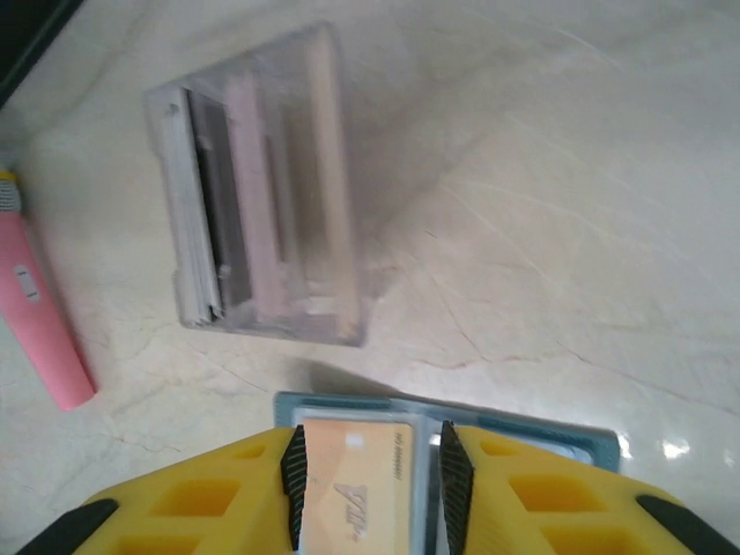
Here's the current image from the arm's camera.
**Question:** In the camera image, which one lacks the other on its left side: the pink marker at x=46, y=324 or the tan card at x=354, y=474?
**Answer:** the pink marker

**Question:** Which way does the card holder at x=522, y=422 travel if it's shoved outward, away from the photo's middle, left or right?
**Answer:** right

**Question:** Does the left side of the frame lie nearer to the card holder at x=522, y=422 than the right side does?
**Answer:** no

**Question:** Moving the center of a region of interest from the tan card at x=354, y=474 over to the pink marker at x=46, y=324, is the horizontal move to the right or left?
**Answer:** left

